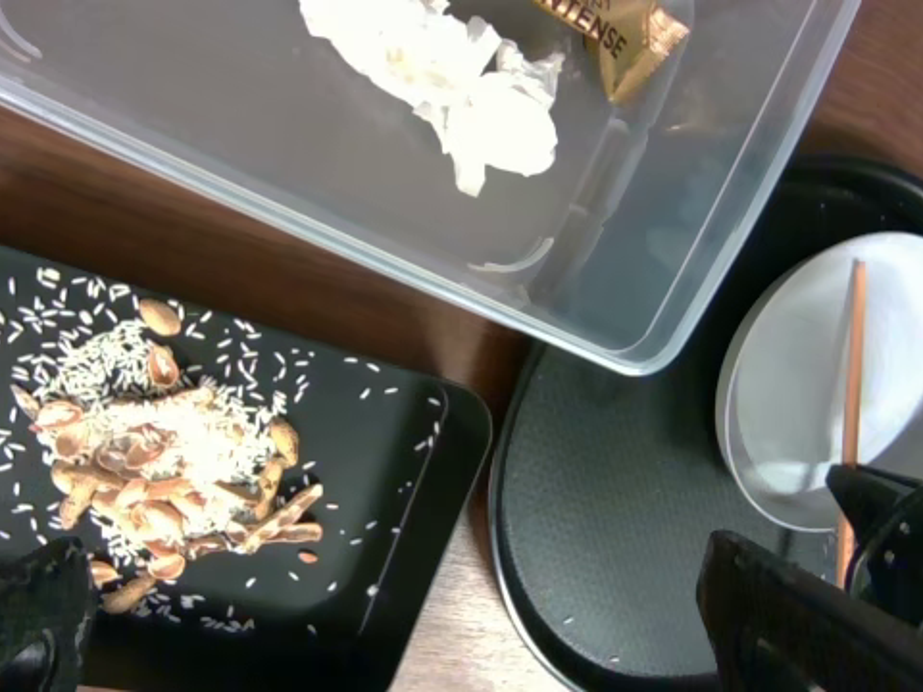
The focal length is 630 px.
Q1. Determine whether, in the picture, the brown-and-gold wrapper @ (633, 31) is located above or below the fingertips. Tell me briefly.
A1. The brown-and-gold wrapper @ (633, 31) appears above the fingertips in the picture.

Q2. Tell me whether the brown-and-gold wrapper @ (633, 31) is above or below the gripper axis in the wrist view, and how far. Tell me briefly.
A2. You need 3.0in up.

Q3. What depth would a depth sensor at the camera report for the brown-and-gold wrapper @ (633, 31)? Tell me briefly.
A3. It's 11.0in away.

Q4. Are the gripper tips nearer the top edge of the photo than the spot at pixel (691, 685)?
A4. Yes.

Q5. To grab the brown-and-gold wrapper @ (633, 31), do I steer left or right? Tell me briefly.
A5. Should be right.

